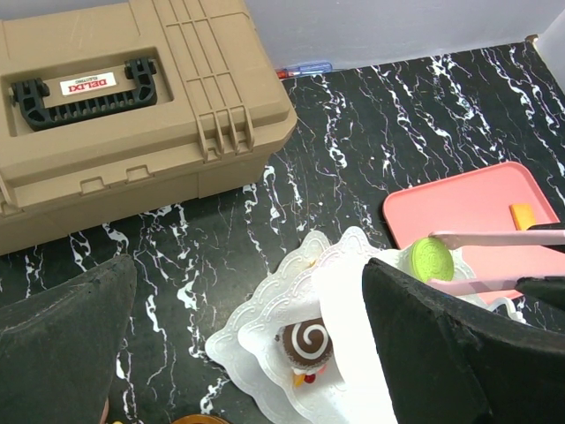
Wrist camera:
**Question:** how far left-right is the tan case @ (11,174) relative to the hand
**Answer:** It comes to 23.4 cm to the left.

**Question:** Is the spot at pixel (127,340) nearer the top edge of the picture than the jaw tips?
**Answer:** No.

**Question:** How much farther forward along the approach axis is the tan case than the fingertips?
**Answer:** 18.5 cm along the approach axis.

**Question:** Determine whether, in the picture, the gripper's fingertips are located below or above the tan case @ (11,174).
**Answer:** In the picture, the gripper's fingertips are below the tan case @ (11,174).

